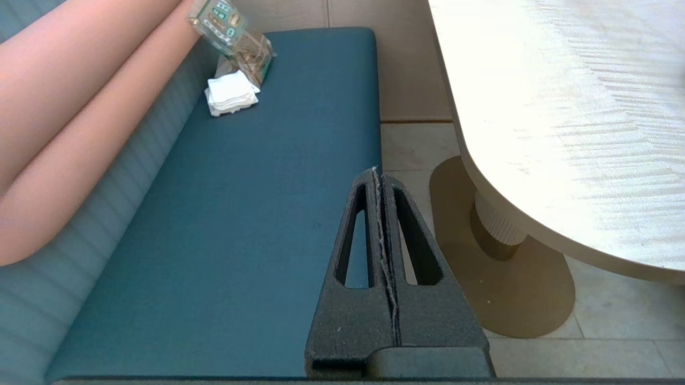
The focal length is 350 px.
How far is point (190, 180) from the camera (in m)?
0.83
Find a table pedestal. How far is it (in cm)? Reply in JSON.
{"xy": [512, 273], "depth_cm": 108.9}
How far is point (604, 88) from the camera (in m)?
0.43
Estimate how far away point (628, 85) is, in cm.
43.5
